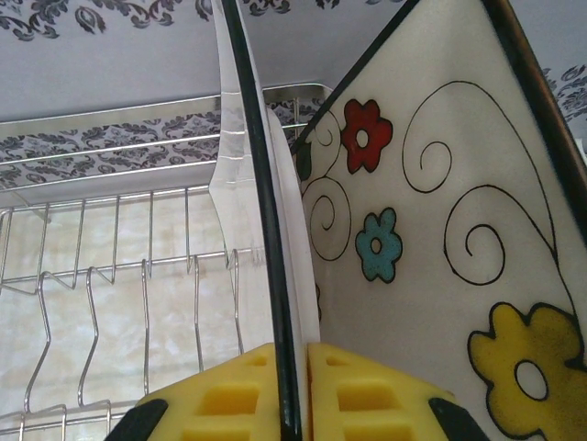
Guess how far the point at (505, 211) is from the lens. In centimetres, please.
Somewhere near 11.5 centimetres.
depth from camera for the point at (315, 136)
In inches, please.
8.9 inches from the camera.
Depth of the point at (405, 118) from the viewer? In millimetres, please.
Roughly 158 millimetres from the viewpoint.
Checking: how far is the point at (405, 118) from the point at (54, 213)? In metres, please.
Estimated: 0.324 metres.
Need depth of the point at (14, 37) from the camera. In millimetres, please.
About 179 millimetres from the camera.
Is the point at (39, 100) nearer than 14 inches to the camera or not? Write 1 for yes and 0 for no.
1
